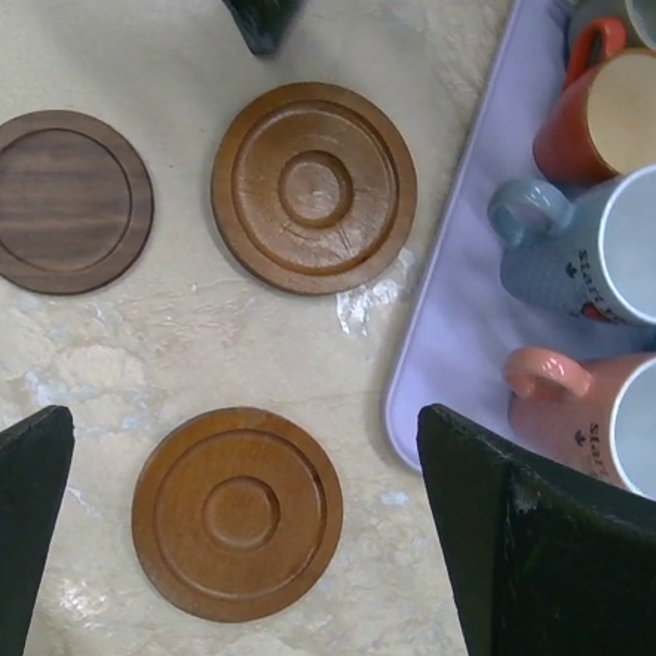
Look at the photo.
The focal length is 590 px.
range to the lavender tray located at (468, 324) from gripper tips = 217 mm.
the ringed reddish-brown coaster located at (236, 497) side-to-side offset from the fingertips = Left: 5 mm.
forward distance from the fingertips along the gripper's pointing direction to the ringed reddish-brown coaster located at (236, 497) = 49 mm.
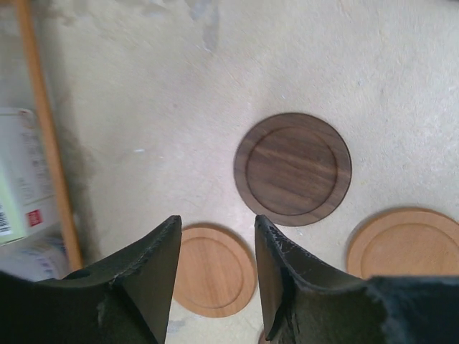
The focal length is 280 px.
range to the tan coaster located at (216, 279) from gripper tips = 124 mm.
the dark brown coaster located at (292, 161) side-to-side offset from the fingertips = Right: 54 mm.
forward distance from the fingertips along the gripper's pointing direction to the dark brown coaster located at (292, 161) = 71 mm.
